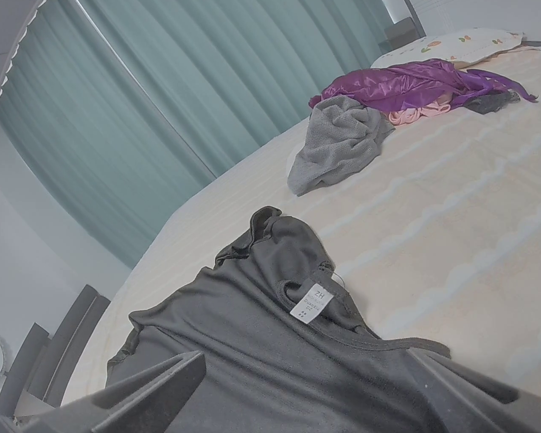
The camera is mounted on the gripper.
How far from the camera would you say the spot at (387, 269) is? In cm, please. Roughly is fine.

18 cm

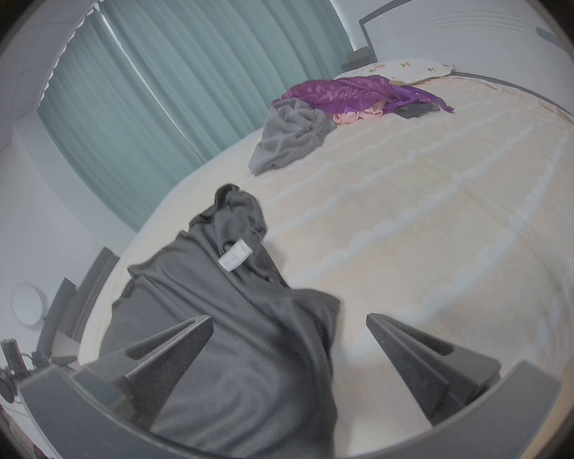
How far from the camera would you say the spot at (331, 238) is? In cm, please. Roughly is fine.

17 cm

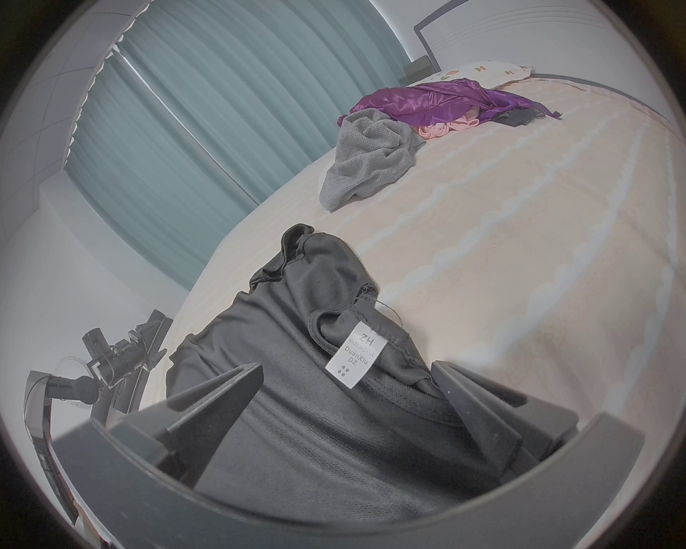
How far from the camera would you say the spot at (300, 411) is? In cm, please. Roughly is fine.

12 cm

